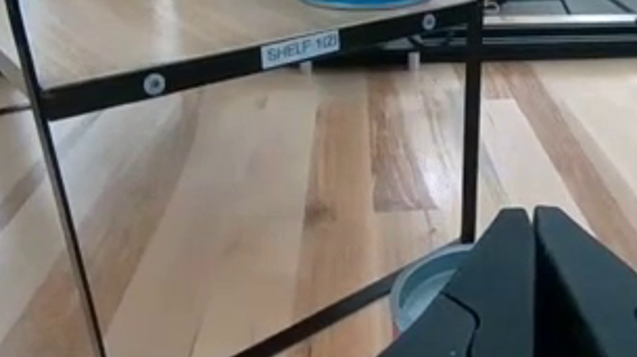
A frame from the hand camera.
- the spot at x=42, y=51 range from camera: 273 millimetres.
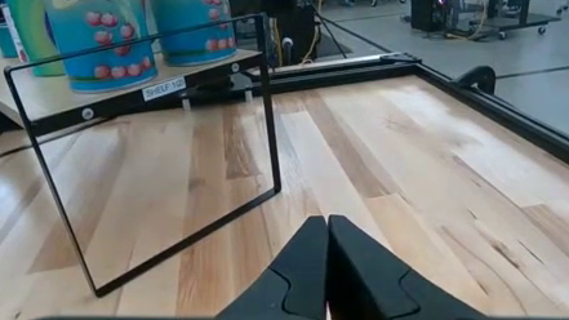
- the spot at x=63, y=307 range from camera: 323 millimetres.
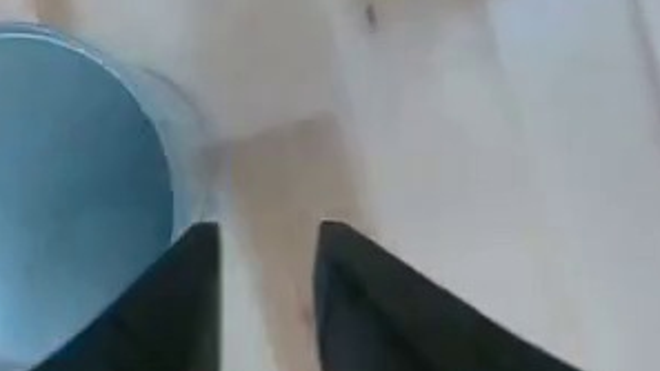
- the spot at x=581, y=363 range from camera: 229 millimetres.
